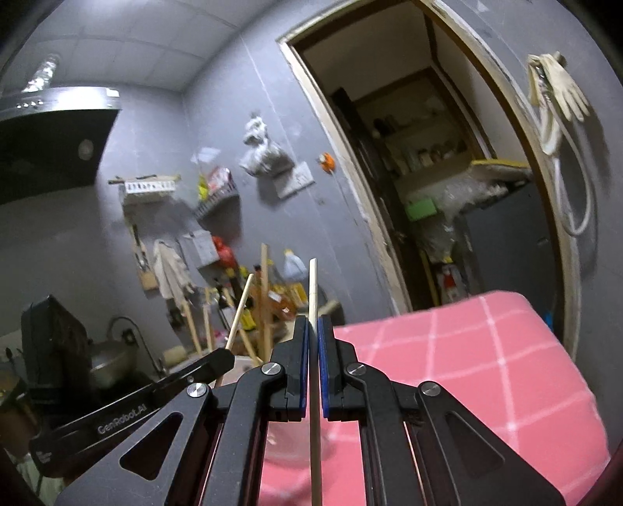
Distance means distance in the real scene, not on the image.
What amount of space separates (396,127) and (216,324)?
6.678 feet

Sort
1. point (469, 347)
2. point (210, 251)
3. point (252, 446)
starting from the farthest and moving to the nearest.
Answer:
point (210, 251) > point (469, 347) > point (252, 446)

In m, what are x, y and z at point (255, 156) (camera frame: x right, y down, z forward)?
(-0.214, -0.413, 0.881)

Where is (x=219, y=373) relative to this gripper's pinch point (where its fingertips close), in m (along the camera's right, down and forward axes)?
(-0.065, 0.043, 0.018)

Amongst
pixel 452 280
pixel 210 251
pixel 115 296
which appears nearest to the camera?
pixel 115 296

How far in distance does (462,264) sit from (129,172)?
208.2 centimetres

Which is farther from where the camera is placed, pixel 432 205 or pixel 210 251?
pixel 432 205

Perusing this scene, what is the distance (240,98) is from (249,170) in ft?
1.498

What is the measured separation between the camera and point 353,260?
878 millimetres

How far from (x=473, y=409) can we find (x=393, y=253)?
69.9 centimetres

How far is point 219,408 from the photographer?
0.062 metres

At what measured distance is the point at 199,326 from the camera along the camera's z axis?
0.964 meters

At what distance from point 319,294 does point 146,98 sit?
4.965 feet

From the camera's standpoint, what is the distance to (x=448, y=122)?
1532mm

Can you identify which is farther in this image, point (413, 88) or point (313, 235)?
point (413, 88)

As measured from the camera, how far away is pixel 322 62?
53.25 inches

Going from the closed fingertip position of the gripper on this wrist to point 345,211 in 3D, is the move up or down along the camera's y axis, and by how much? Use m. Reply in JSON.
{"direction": "up", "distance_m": 0.212}

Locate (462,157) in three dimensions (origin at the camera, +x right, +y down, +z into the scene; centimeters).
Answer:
(128.0, -85.3, 157.1)

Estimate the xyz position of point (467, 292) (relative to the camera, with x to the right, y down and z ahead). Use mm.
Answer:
(1161, 237, 1477)

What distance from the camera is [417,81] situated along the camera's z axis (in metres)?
1.539

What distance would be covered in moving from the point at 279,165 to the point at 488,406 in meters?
0.948

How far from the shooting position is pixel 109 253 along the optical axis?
2.317 feet

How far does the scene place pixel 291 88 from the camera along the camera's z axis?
83.0 cm

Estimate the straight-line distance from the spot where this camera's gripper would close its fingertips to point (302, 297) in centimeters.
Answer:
77.5

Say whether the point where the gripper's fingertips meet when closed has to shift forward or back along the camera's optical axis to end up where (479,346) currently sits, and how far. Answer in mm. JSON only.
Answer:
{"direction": "forward", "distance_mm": 136}

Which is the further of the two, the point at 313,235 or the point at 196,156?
the point at 196,156

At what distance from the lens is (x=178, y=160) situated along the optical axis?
1097 mm
